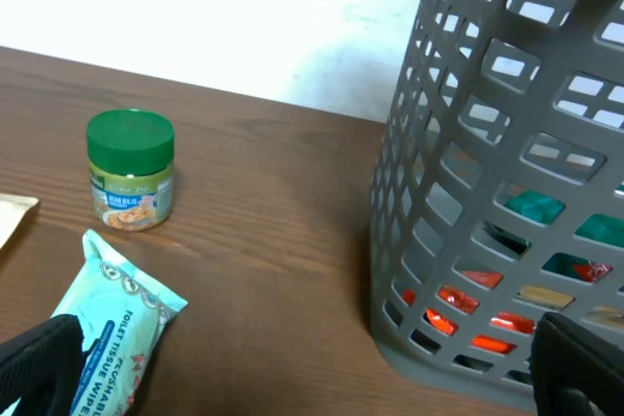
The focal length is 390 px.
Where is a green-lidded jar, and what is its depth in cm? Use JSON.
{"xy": [129, 133], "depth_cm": 29.7}
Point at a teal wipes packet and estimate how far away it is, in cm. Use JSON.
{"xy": [123, 306], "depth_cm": 22.4}
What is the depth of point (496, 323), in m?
0.223
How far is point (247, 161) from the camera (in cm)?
45.8
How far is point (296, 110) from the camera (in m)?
0.596
